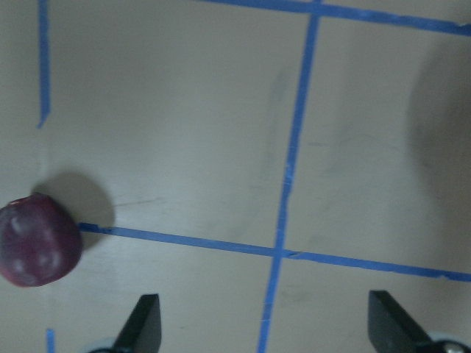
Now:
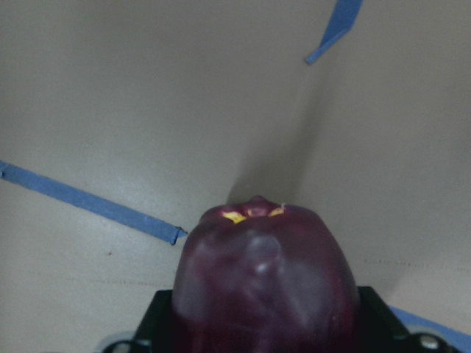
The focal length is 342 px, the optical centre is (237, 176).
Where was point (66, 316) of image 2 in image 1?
out of view
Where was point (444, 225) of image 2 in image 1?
[122, 184]
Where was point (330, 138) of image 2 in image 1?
[60, 157]
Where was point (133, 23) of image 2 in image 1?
out of view
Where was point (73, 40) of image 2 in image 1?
out of view
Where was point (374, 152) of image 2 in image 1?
[81, 159]
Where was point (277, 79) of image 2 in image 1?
[29, 136]
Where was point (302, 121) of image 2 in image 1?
[46, 152]
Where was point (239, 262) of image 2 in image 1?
[11, 216]
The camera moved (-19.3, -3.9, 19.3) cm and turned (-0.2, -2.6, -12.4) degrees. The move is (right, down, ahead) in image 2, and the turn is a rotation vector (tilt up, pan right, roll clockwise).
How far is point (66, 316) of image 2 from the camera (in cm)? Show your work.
In image 1: out of view, so can't triangulate
Depth ≈ 19.8 cm
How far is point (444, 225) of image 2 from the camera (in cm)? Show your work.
In image 1: (122, 184)
Lens distortion: small
With the camera's turn undone = (122, 184) rotated by (0.2, 2.6, 12.4) degrees = (140, 160)
Parallax in x = 140 - 444 = -304 px
Pixels from centre = 140 - 237 = -97 px
Depth = (focal length · move right - pixels from centre · move ahead) / parallax = (342 · (-19.3) - (-97) · 19.3) / (-304) = (-6600.6 - (-1872.1)) / (-304) = -4728.5 / (-304) = 15.6 cm
